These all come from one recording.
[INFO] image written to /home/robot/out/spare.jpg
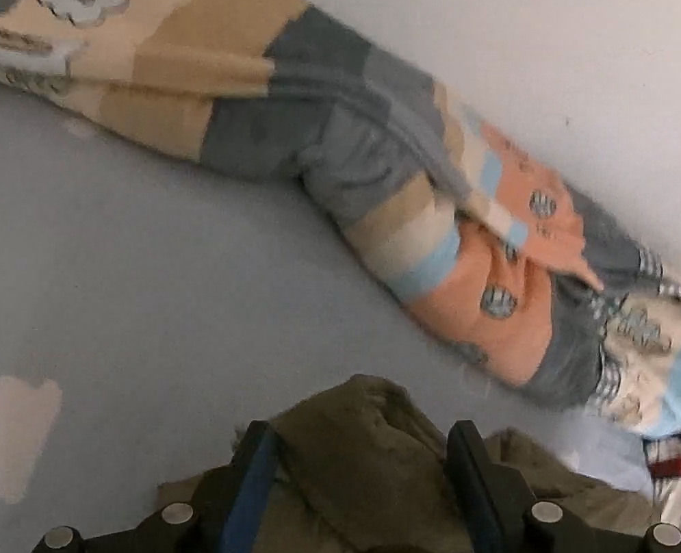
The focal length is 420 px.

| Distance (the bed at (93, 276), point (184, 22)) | 10 inches |
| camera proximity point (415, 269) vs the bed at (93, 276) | the bed at (93, 276) |
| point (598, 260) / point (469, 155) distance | 10 inches |
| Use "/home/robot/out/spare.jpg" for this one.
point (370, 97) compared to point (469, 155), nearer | point (370, 97) |
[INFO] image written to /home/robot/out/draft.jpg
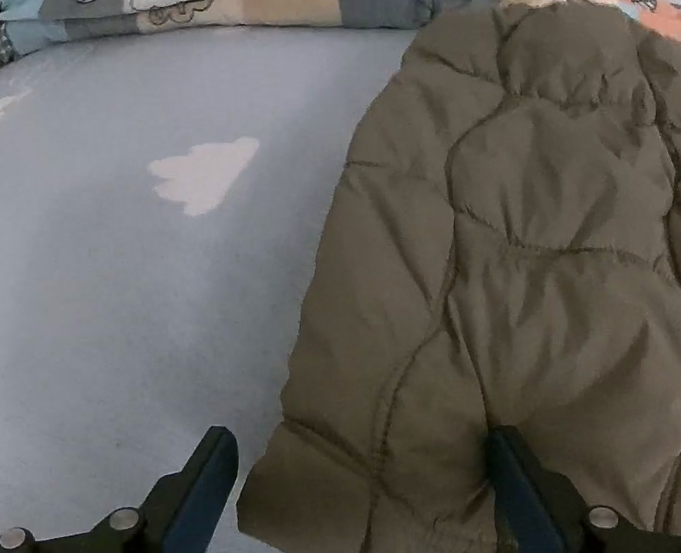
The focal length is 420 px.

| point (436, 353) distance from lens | 5 inches |
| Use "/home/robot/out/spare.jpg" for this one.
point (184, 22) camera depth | 14 inches |
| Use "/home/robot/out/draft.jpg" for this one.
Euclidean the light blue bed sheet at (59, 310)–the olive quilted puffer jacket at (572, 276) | 9 inches |
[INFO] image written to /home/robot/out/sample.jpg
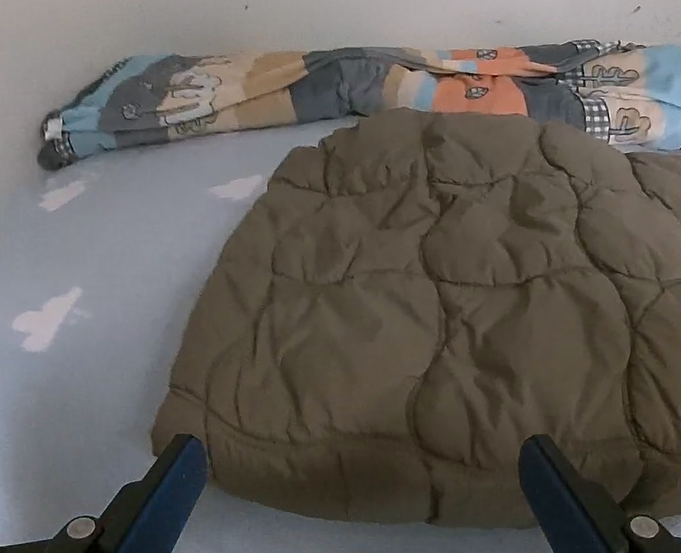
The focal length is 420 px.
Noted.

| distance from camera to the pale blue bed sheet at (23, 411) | 10 inches |
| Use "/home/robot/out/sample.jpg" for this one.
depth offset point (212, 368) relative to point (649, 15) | -25 inches |
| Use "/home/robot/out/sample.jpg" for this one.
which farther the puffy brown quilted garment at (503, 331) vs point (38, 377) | point (38, 377) |
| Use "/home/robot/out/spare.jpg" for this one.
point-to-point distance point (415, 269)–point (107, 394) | 11 inches |
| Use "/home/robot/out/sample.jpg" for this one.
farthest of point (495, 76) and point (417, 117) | point (495, 76) |
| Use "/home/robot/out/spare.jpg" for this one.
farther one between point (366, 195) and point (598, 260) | point (598, 260) |
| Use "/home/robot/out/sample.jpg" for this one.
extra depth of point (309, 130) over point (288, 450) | 23 inches |
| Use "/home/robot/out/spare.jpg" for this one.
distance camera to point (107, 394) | 10 inches |
